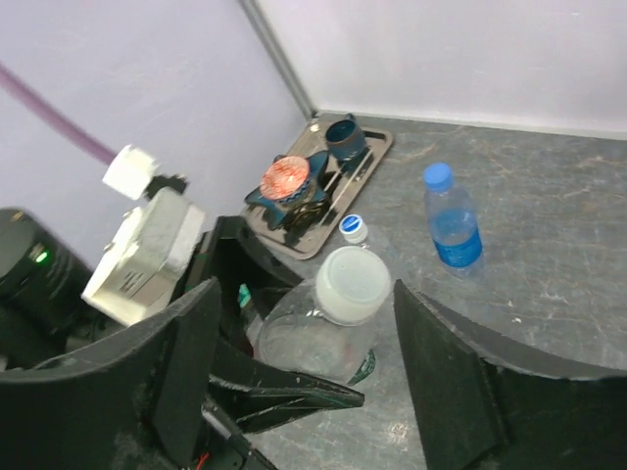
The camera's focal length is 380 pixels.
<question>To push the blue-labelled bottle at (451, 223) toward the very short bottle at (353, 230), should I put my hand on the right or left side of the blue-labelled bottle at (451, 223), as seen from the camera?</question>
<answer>right</answer>
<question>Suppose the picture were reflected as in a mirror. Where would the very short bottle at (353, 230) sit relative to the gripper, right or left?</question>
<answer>left</answer>
